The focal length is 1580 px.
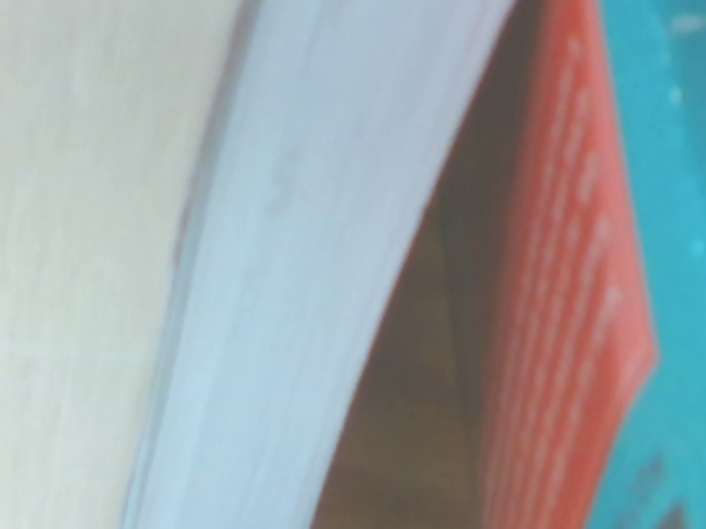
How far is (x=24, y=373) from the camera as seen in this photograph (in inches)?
5.24

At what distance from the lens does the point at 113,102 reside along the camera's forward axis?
112mm

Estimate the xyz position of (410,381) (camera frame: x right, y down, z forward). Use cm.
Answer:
(0.8, 1.7, 22.5)

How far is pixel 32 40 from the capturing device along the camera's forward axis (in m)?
0.11

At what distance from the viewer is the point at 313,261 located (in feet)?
0.41

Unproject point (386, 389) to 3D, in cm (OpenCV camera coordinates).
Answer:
(0.5, 1.8, 22.3)

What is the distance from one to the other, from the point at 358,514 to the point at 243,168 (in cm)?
10.1

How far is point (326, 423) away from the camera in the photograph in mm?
143

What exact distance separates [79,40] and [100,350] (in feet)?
0.11

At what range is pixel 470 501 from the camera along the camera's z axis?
21.7cm

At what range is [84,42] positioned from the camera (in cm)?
10.7

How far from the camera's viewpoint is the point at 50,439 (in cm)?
14.0

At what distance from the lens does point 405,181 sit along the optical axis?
0.397ft

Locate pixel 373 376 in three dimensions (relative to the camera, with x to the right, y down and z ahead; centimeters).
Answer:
(0.3, 1.6, 22.4)
